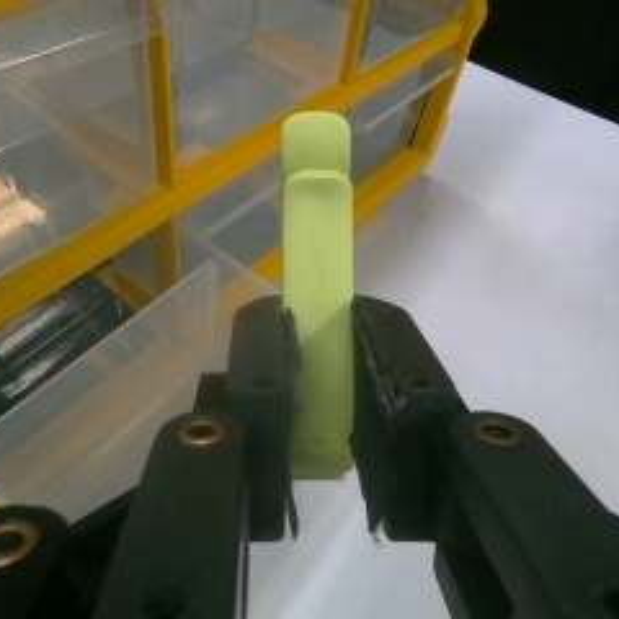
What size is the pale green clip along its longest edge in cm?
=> about 6 centimetres
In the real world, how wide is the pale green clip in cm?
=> about 1 centimetre
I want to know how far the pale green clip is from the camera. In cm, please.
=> about 9 centimetres
